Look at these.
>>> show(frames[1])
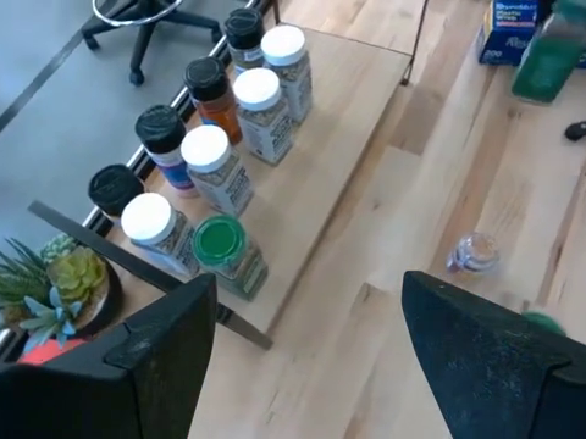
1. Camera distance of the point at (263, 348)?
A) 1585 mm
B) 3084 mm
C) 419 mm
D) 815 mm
C)
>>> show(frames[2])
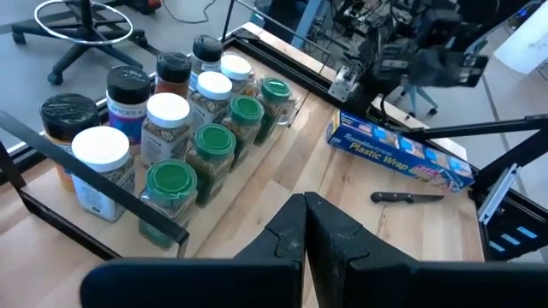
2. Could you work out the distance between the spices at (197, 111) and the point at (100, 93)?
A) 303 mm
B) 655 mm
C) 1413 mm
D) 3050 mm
C)
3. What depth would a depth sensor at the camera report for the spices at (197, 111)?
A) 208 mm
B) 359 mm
B)
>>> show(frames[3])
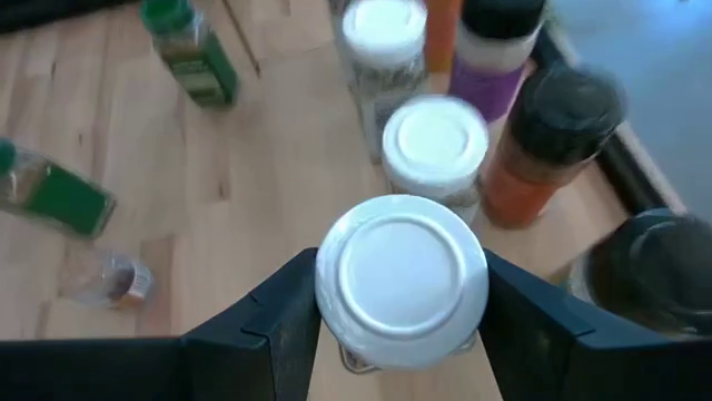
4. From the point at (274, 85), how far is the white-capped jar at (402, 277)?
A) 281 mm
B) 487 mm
A)
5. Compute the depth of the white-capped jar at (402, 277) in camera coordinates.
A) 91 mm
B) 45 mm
A)
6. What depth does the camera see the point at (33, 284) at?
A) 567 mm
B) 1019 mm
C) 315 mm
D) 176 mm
C)
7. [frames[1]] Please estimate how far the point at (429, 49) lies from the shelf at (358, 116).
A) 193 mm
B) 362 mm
A)
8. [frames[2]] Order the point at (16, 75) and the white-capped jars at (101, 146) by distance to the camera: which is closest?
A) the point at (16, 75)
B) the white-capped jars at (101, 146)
B)
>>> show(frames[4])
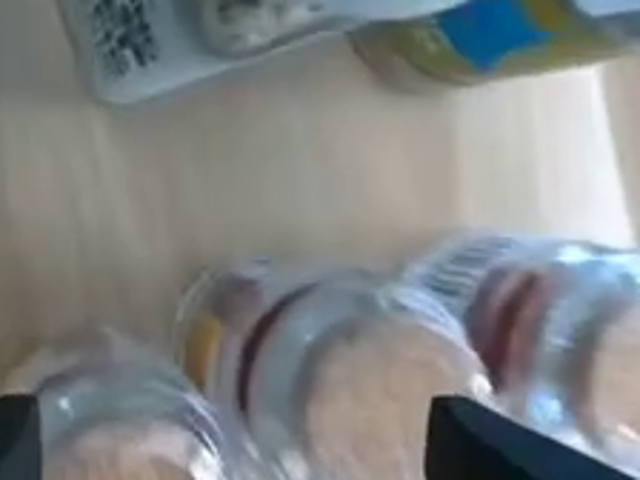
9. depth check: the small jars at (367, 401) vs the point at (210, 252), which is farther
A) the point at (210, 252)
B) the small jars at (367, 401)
A)
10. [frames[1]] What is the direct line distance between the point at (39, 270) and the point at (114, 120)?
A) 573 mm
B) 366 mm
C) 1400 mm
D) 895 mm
C)
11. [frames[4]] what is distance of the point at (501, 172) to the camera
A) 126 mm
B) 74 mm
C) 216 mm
C)
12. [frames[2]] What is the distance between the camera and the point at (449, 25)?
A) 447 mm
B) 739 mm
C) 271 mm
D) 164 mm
A)
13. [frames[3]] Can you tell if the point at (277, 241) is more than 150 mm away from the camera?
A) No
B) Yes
B)
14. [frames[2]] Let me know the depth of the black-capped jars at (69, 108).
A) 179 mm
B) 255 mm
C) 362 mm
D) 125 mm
B)
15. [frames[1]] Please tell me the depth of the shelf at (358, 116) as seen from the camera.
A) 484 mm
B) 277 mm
A)
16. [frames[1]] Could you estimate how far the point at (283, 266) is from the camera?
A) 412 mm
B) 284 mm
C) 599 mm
A)
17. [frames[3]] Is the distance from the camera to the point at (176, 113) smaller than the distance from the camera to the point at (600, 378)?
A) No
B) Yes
A)
